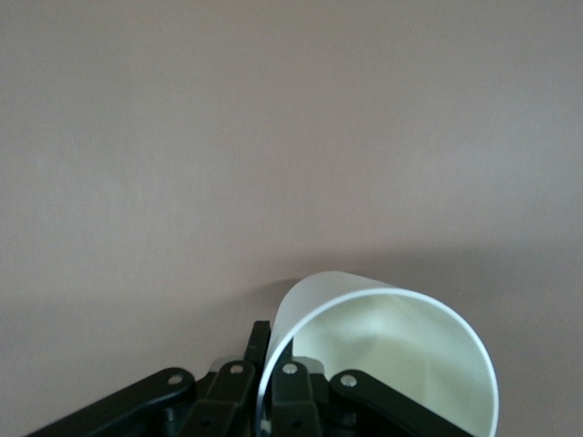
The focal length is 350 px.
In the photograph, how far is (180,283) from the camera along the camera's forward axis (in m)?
0.207

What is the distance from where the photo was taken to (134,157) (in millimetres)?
209

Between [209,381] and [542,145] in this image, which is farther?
[542,145]

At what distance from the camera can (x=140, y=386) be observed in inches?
4.22

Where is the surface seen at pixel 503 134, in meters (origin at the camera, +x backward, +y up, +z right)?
(-0.218, 0.055, 0.130)

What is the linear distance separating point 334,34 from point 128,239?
0.176 meters

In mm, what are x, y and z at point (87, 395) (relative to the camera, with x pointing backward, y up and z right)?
(-203, -100, -120)

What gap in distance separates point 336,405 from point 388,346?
8.3 cm

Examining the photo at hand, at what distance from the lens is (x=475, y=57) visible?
0.219m

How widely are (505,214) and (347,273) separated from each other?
10.9 cm

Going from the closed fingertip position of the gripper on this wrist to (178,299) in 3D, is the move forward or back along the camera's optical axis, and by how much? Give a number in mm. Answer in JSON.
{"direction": "forward", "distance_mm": 42}

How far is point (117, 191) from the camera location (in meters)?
0.208

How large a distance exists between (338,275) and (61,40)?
21.5 cm

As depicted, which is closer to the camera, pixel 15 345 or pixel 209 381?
pixel 209 381

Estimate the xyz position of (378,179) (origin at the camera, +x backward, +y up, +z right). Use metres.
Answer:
(-0.214, 0.026, 0.051)

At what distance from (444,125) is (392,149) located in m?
0.037

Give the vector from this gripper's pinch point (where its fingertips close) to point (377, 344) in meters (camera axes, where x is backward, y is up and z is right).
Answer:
(-0.022, -0.002, 0.054)

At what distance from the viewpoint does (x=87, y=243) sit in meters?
0.206

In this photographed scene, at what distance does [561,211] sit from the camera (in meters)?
0.217

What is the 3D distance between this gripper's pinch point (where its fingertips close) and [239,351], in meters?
0.050

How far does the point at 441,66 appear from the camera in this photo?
0.715ft

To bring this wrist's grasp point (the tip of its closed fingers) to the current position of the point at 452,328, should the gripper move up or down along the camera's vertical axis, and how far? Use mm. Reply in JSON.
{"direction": "up", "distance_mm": 20}

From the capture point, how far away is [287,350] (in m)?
0.133

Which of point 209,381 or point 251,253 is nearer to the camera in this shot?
point 209,381

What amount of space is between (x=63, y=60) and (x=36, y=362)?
0.587 ft
